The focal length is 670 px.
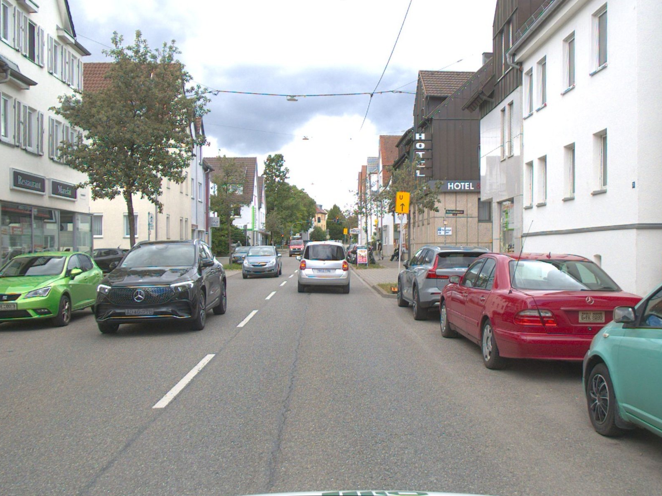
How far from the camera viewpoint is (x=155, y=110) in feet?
71.8

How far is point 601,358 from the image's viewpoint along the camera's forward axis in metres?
5.67

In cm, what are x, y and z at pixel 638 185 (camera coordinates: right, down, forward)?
(636, -123, 1372)

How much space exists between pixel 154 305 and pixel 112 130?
30.6ft

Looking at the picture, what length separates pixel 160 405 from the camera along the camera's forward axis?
644cm

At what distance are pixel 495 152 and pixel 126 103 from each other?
13226mm

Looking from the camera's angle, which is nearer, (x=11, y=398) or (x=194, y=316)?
(x=11, y=398)

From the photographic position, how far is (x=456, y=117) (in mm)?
38531

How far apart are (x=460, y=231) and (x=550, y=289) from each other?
3128 cm

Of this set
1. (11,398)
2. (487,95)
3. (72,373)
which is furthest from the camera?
(487,95)

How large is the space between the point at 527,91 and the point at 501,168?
11.4ft

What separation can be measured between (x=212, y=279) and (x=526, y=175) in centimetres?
1225

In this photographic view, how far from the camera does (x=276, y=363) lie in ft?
28.5

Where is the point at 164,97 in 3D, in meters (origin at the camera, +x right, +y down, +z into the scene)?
(-5.16, -4.46, 20.79)

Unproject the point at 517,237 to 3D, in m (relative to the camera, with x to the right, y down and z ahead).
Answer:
(6.19, -0.34, 22.09)

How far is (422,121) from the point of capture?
43.1 metres

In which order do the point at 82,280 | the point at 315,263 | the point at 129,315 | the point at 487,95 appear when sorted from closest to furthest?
the point at 129,315 → the point at 82,280 → the point at 315,263 → the point at 487,95

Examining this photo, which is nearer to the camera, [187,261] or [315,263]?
[187,261]

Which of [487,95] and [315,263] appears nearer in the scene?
[315,263]

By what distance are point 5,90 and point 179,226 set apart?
23.1m

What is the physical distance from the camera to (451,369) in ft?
27.9

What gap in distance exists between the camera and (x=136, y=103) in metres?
21.2

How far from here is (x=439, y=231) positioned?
38533 mm
